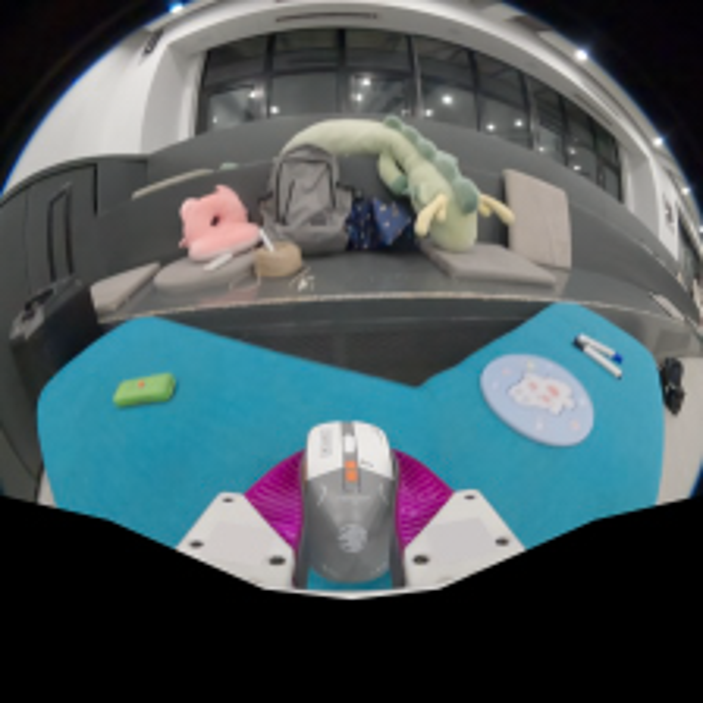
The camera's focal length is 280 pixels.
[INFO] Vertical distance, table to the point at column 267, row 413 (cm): 0
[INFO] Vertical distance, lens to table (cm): 23
